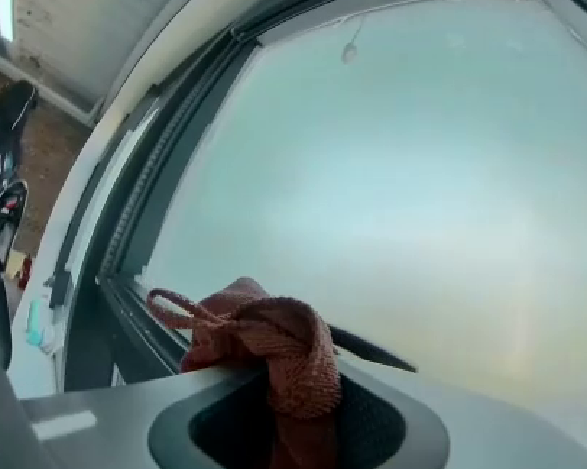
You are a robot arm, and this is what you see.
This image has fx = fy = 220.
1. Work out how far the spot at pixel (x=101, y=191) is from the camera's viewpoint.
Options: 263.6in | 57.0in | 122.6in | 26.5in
57.0in
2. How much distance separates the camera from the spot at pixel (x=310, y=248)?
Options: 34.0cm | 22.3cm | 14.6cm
22.3cm
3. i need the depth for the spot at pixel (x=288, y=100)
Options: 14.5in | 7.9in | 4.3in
14.5in
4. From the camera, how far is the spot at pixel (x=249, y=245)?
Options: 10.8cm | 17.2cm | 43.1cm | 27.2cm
27.2cm
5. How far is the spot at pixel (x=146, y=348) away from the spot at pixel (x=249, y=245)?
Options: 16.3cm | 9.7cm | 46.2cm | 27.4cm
16.3cm
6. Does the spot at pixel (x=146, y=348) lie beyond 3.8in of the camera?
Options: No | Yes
Yes
